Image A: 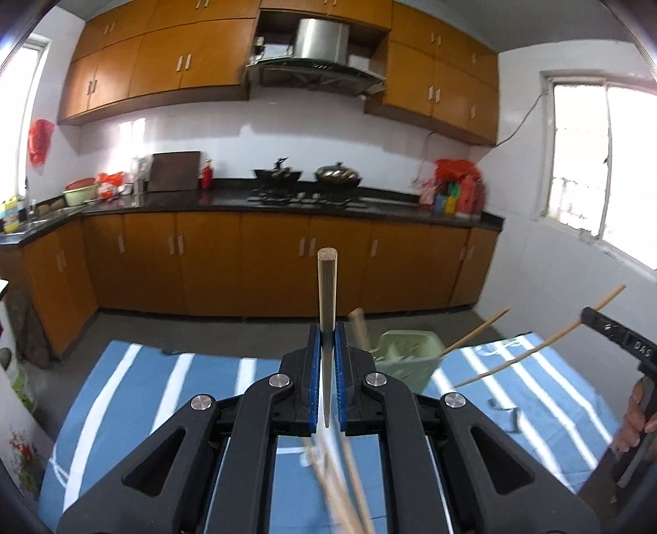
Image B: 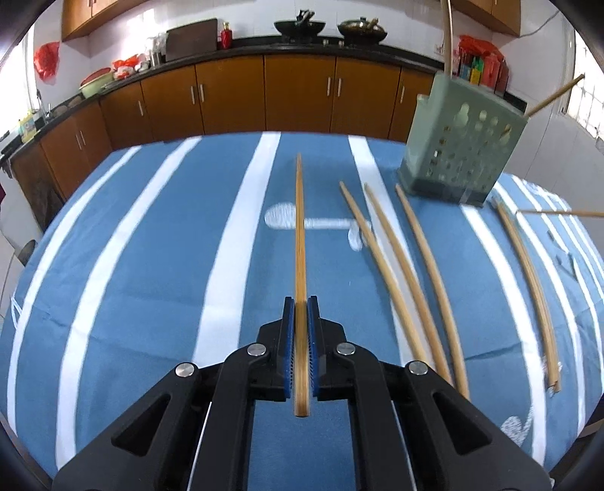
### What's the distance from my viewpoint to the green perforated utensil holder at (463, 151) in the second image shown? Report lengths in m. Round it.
around 0.2 m

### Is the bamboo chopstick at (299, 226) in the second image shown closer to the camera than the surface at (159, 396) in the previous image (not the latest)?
yes

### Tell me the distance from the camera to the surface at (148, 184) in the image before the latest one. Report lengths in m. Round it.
around 1.5 m

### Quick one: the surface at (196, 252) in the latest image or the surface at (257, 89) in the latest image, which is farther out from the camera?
the surface at (257, 89) in the latest image

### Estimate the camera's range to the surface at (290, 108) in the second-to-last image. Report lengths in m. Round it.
around 1.6 m

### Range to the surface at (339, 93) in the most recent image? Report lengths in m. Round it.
around 1.1 m

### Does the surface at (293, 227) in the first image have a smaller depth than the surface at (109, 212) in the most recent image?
no

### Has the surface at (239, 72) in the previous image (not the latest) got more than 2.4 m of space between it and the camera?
no

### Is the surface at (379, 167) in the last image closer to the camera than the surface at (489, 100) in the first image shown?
yes

